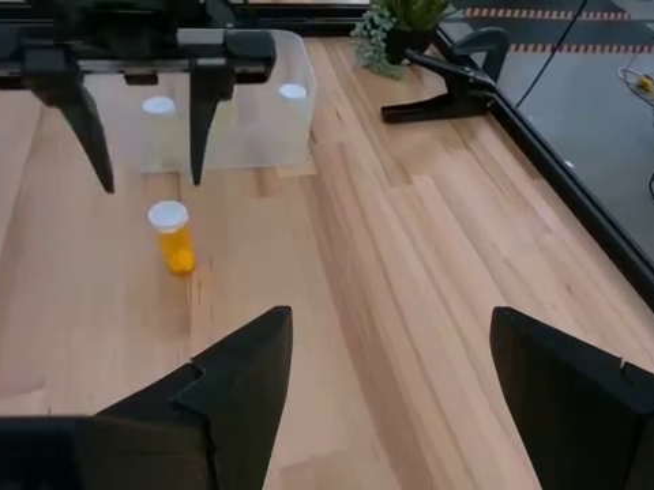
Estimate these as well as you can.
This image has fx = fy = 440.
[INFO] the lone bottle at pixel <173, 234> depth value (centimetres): 33.0
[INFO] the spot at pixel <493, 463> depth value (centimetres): 28.3
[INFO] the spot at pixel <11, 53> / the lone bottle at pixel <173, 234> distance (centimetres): 13.9
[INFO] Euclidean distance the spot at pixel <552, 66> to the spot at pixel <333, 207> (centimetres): 279.0
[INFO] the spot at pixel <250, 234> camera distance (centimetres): 39.9
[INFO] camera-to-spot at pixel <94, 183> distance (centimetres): 42.8
